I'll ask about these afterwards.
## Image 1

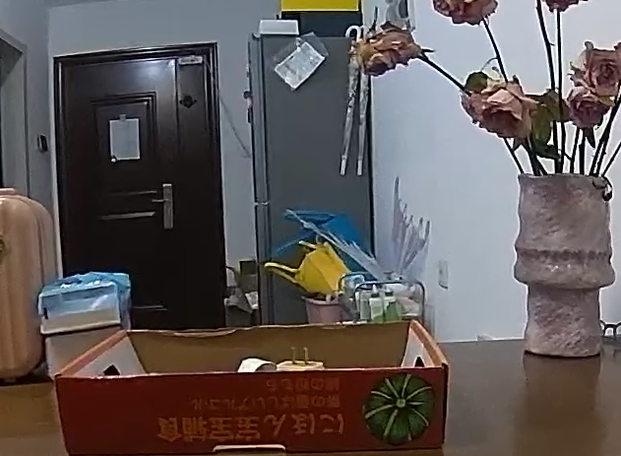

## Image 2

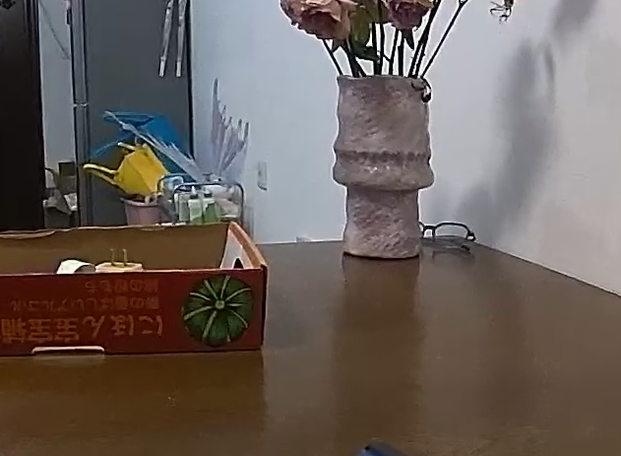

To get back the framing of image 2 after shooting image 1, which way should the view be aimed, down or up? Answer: down
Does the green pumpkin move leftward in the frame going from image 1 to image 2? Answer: yes
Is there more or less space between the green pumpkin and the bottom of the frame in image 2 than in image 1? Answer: more
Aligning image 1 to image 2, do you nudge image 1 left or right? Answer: left
